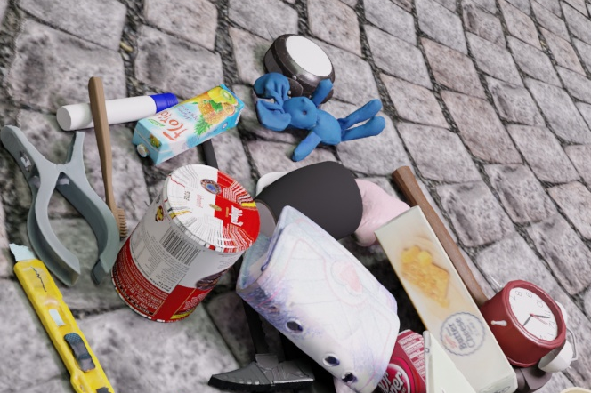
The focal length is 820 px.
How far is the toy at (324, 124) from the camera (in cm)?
96.5
